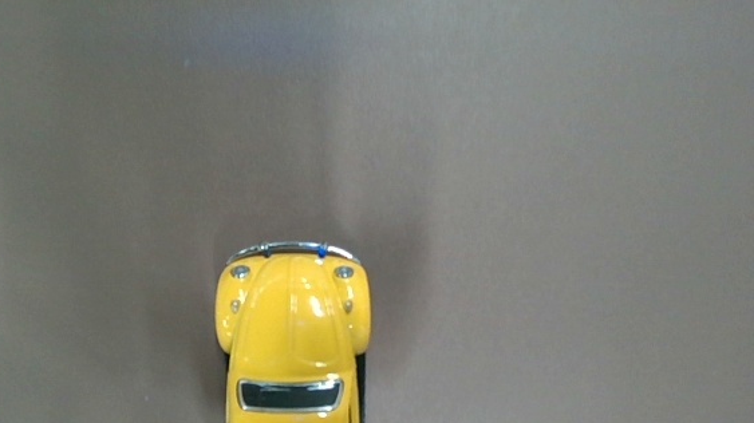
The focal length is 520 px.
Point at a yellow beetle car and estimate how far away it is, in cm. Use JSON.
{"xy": [291, 299], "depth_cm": 14.4}
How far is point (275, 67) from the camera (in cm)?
16.0
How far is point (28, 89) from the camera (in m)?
0.160
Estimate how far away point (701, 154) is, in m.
0.165
